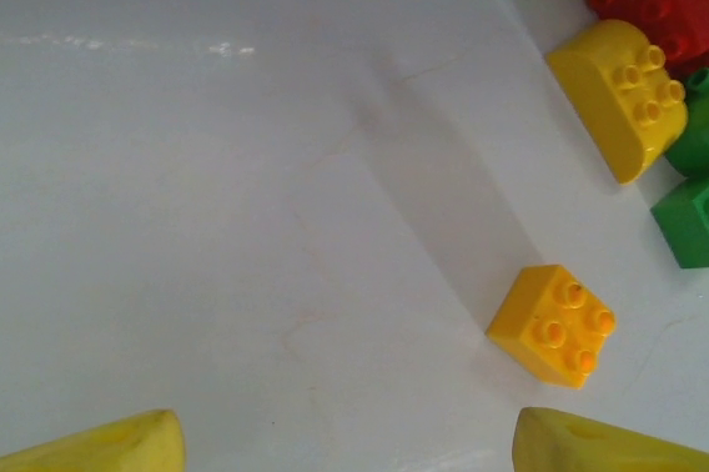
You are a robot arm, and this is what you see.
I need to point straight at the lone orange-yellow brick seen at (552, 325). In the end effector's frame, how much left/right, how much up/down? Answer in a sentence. Go 2.7 inches to the right and 0.8 inches down.
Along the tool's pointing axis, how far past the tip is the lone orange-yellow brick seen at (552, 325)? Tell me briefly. 2.7 inches along the approach axis.
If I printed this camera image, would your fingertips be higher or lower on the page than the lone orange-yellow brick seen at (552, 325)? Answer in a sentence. The fingertips are lower in the camera image.
